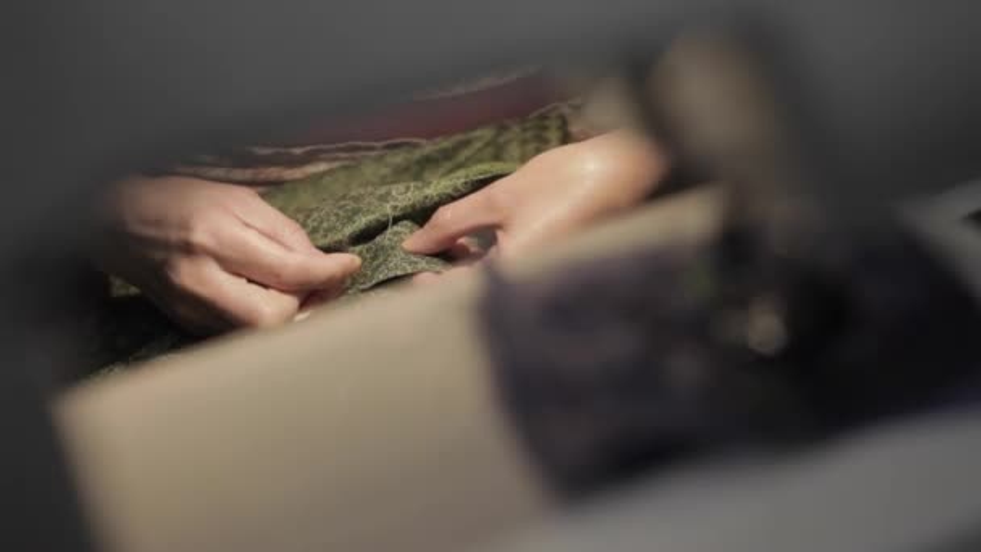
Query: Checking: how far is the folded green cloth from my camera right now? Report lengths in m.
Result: approximately 0.785 m
